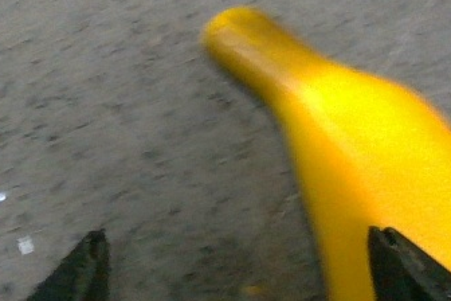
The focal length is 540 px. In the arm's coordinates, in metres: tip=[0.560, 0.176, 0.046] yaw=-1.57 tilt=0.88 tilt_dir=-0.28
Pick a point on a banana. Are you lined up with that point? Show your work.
Banana: at (389, 183)
Where the gripper would land if lowered vertically: (178, 250)
Error right in the picture: about 0.038 m
Error up in the picture: about 0.013 m
Picture right, in the arm's axes = (cos(yaw), sin(yaw)) = (cos(-1.57), sin(-1.57)) = (0.001, -1.000)
Picture up, in the arm's axes = (-sin(yaw), cos(yaw)) = (1.000, 0.001)
Move = error right * picture right + error up * picture up = 0.038 * (0.001, -1.000) + 0.013 * (1.000, 0.001) = (0.013, -0.038) m
New position = tip + move = (0.560, 0.176) + (0.013, -0.038) = (0.573, 0.138) m
Length of the move = sqrt(0.013^2 + (-0.038)^2) = 0.040 m
Lined up (within 0.02 m)? 0.040 >= 0.02, so no
